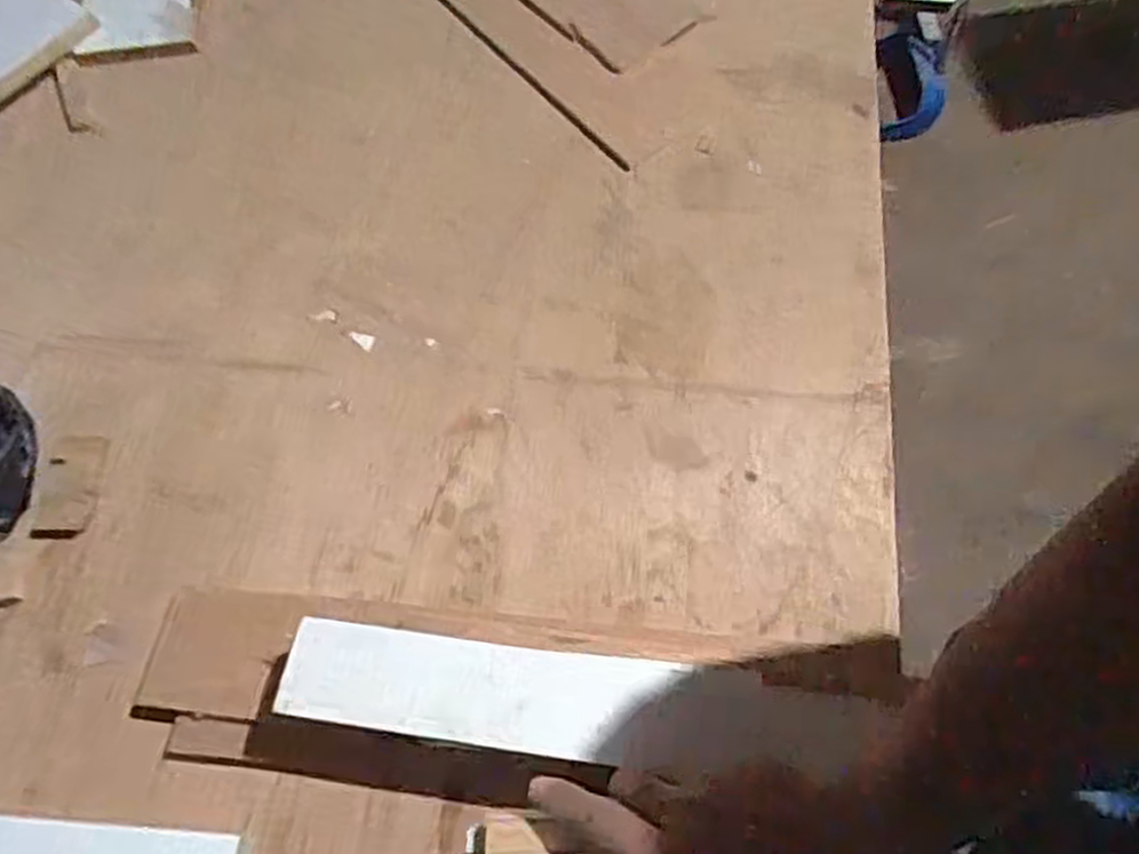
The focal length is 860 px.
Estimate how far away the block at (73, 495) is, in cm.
66.4
